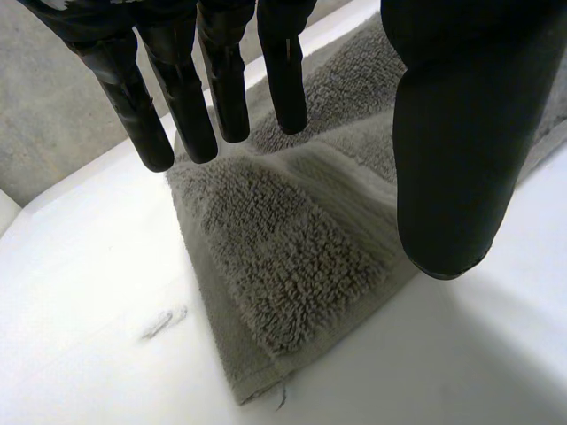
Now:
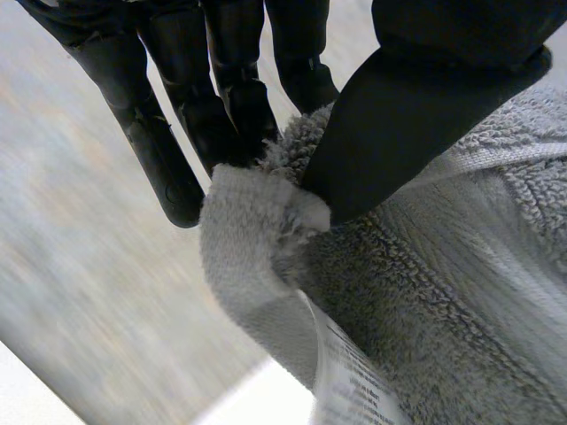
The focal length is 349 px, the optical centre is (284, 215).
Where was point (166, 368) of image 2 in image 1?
[37, 114]
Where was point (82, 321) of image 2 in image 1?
out of view
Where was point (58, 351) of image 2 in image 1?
out of view
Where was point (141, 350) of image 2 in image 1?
[6, 89]
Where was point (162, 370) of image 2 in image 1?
[32, 115]
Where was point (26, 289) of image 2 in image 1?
out of view
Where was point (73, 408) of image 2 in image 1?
out of view
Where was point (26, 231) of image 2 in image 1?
out of view
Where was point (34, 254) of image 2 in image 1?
out of view
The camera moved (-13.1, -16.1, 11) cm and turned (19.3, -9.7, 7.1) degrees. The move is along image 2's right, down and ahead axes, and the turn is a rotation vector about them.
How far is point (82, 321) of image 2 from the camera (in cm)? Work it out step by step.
In image 1: out of view, so can't triangulate
Depth by eye ≈ 52.4 cm
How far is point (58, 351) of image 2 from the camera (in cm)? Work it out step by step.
In image 1: out of view, so can't triangulate
Depth by eye ≈ 51.9 cm
